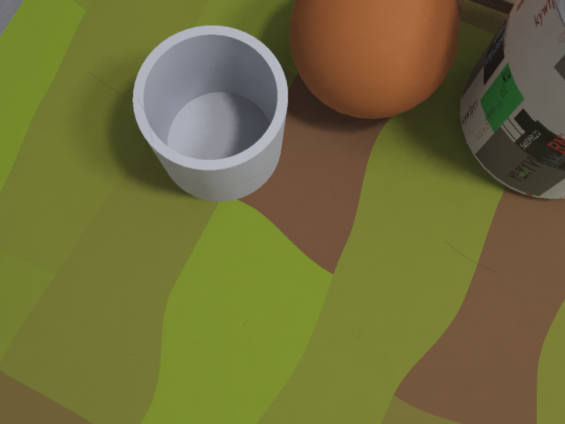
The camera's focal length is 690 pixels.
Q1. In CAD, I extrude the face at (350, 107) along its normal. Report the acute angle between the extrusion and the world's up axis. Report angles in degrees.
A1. about 90°

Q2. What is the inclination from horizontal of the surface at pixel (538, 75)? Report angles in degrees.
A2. about 90°

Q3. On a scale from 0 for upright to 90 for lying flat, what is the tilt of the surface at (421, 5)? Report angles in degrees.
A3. about 67°

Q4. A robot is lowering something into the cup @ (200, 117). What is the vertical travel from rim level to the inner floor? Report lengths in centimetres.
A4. about 4.9cm

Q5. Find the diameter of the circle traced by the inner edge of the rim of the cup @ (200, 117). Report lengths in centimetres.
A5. about 4.9cm

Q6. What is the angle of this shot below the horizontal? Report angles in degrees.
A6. about 76°

